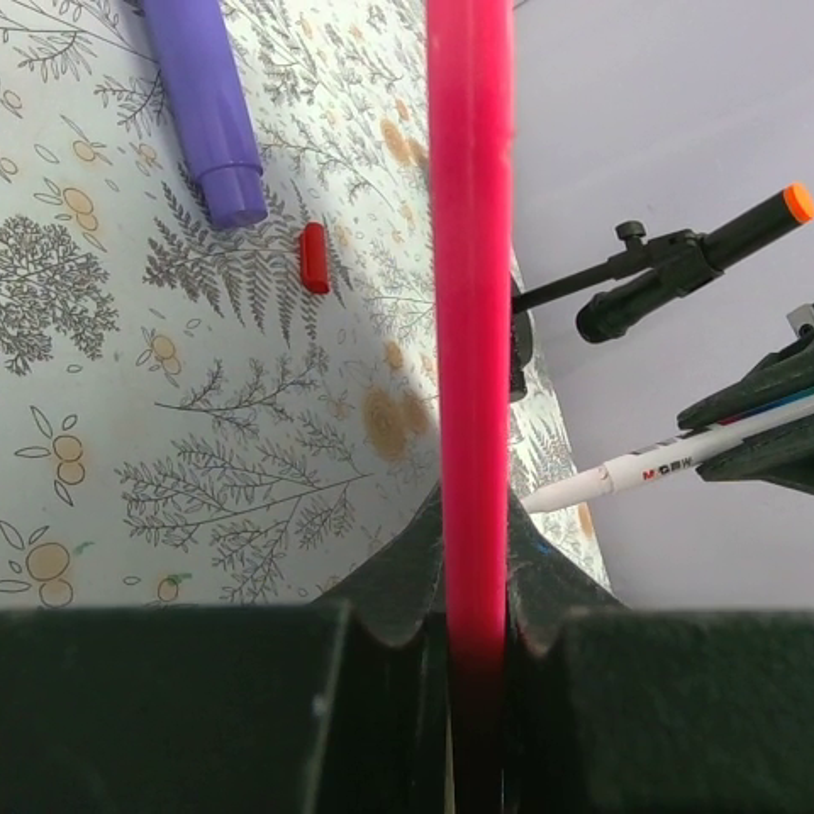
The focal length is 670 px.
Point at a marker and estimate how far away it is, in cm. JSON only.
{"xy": [650, 465], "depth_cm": 19.2}
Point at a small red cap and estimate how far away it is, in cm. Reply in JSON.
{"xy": [314, 250], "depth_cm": 36.4}
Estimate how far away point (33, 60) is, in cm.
24.2
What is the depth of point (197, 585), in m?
0.241
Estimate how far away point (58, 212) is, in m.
0.233
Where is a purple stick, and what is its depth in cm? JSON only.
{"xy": [189, 34], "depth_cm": 28.8}
